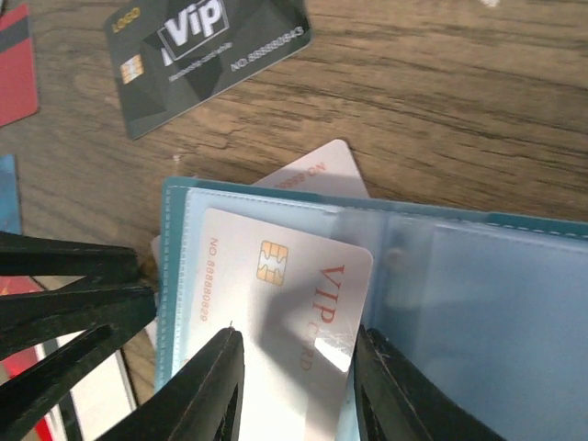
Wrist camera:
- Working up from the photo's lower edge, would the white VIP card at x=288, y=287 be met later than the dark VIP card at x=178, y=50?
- No
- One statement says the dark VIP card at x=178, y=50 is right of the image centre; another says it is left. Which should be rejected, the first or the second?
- The first
